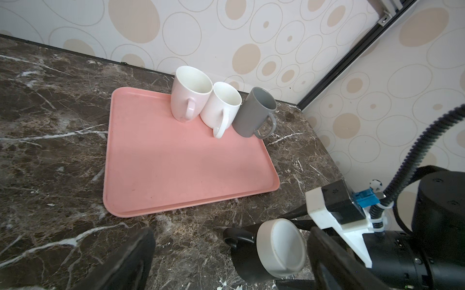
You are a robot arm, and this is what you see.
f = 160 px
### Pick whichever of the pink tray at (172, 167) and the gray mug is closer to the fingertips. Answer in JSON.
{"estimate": "pink tray"}

